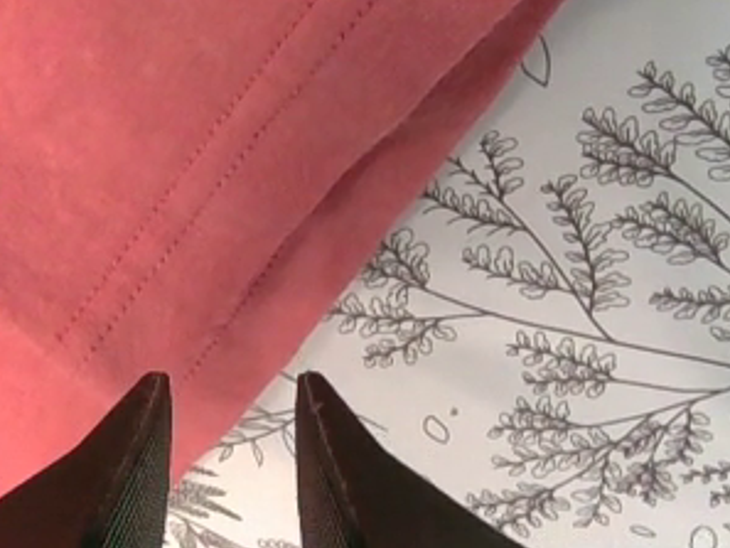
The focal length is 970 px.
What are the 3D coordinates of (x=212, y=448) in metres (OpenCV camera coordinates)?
(-0.032, 0.036, 0.200)

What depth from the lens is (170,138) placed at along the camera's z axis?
0.489ft

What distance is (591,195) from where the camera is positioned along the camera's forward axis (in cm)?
15.5

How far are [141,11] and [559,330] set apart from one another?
8.7 centimetres

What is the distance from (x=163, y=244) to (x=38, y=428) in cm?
7.0

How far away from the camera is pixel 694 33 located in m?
0.139

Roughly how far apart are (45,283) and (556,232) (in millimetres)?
88

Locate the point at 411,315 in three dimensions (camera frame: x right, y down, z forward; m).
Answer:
(0.008, 0.007, 0.173)

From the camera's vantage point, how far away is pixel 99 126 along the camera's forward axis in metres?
0.151

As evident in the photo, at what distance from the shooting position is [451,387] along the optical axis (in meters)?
0.181

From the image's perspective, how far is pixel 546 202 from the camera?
15.7cm

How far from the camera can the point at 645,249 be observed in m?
0.159

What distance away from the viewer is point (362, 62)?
0.443ft

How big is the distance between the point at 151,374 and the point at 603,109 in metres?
0.077

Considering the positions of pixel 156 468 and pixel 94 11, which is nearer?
pixel 156 468

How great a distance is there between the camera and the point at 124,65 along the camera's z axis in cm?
14.5

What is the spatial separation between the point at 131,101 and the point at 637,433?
10.7cm

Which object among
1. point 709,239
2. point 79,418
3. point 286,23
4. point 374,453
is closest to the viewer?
point 374,453

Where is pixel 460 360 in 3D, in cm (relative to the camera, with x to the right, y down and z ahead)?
(1.7, 1.5, 17.7)

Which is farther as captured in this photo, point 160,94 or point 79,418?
point 79,418

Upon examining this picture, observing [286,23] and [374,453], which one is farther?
[286,23]

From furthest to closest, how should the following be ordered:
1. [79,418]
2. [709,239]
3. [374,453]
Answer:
[79,418] > [709,239] > [374,453]
